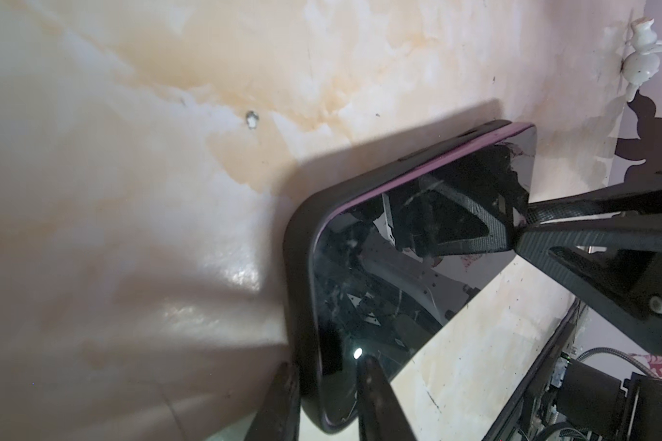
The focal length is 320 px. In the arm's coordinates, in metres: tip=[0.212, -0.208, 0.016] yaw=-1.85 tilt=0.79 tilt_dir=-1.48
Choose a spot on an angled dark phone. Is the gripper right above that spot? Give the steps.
Angled dark phone: at (396, 243)
Spot straight below the gripper: (323, 382)
Gap right in the picture: about 0.028 m
Gap up in the picture: about 0.034 m
Picture right, in the arm's axes = (cos(yaw), sin(yaw)) = (cos(-1.85), sin(-1.85)) = (-0.276, -0.961)
Picture up, in the arm's axes = (-sin(yaw), cos(yaw)) = (0.961, -0.276)
Move = gap right * picture right + gap up * picture up = 0.028 * (-0.276, -0.961) + 0.034 * (0.961, -0.276) = (0.025, -0.036) m
New position = tip + move = (0.212, -0.208) + (0.025, -0.036) = (0.237, -0.244) m
Length of the move = sqrt(0.025^2 + (-0.036)^2) = 0.044 m
Lined up (within 0.02 m)? 0.044 >= 0.02, so no
